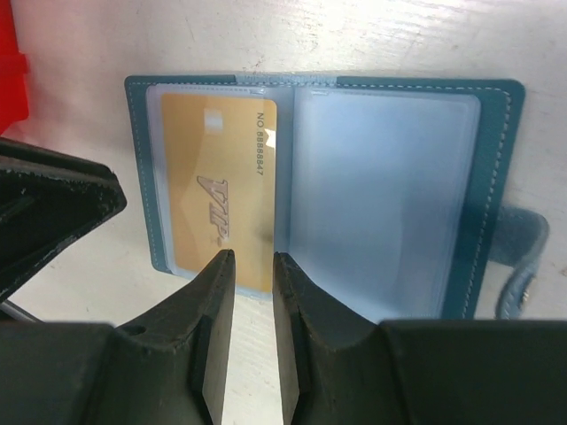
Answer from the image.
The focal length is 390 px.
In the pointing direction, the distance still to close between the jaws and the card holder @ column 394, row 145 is 0.027 m.
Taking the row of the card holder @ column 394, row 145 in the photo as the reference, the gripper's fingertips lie below it.
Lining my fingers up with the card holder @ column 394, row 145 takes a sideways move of 0.053 m to the right.
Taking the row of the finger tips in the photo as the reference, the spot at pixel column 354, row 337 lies below it.
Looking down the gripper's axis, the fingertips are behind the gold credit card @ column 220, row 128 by 0.053 m.
